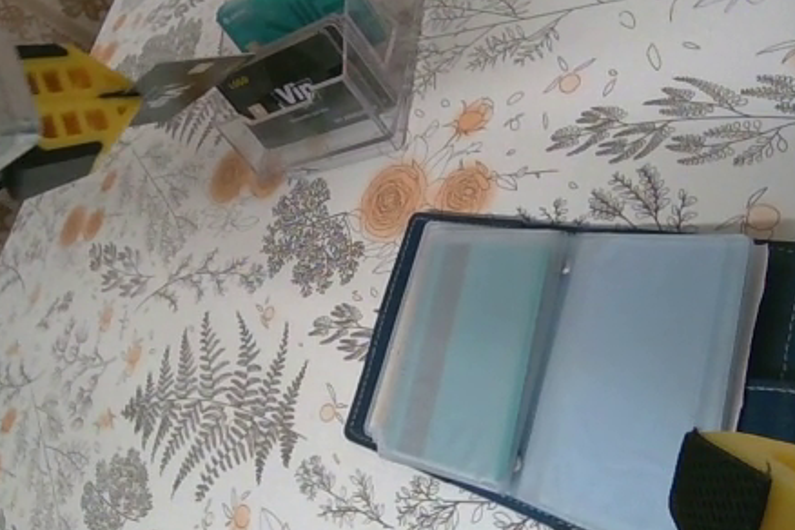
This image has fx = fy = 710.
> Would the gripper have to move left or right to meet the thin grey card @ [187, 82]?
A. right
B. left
B
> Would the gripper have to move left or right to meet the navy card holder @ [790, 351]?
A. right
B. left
A
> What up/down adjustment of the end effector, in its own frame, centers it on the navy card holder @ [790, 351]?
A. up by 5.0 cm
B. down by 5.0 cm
B
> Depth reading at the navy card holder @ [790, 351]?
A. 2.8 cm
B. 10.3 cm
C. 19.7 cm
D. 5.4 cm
C
